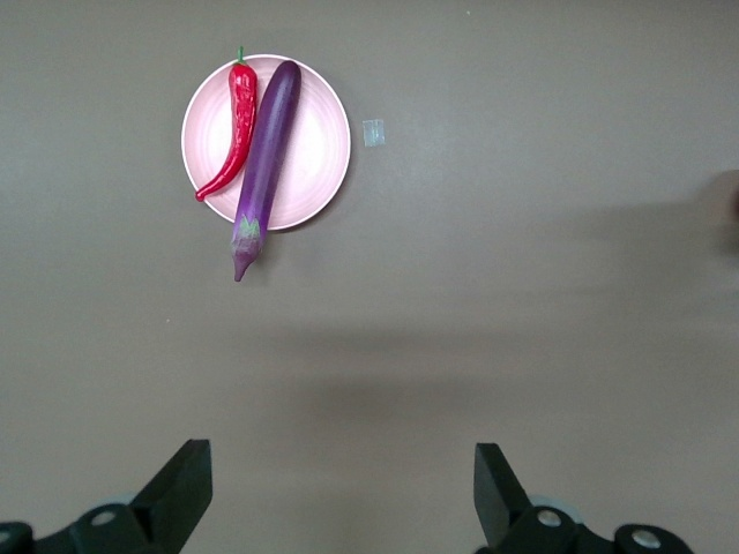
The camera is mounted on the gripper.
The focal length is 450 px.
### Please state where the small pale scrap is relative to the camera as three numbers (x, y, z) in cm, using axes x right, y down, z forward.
(0.3, -18.6, 53.4)

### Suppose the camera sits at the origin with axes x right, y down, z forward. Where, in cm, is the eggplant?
(-10.9, -18.5, 49.6)

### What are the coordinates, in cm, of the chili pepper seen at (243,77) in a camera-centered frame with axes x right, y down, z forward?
(-14.6, -23.0, 50.0)

